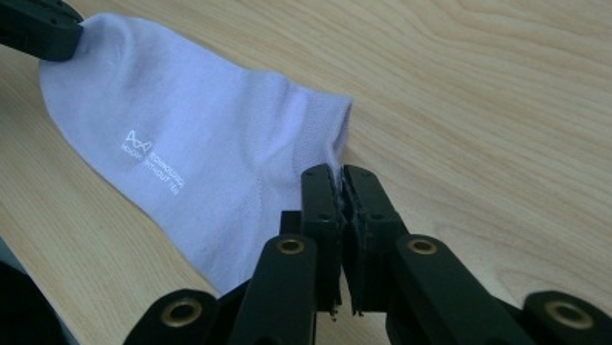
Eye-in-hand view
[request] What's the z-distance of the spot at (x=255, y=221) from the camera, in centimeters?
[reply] ~12.7 cm
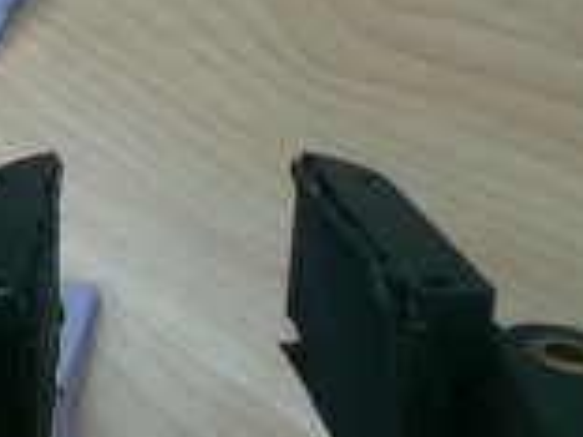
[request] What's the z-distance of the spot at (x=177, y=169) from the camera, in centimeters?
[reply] ~17.6 cm
